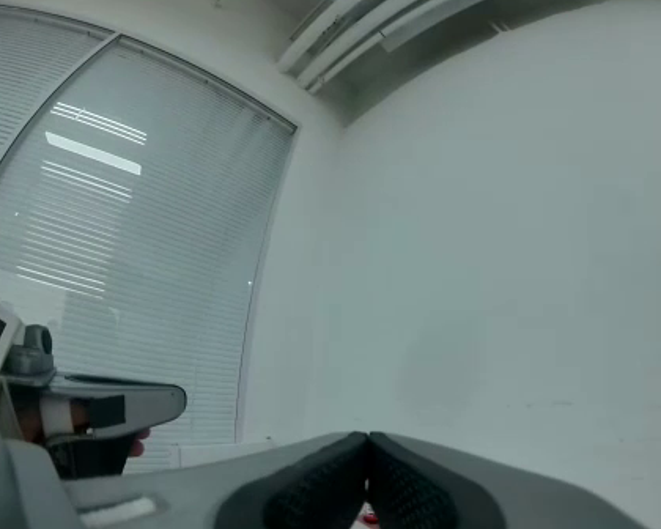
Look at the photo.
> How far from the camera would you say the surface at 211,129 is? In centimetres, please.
95.6
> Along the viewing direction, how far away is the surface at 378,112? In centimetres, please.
123.8
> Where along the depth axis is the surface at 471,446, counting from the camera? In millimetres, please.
371
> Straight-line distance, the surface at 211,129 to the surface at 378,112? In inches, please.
33.0
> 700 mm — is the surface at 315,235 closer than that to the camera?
nope
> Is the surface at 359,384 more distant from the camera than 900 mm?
nope
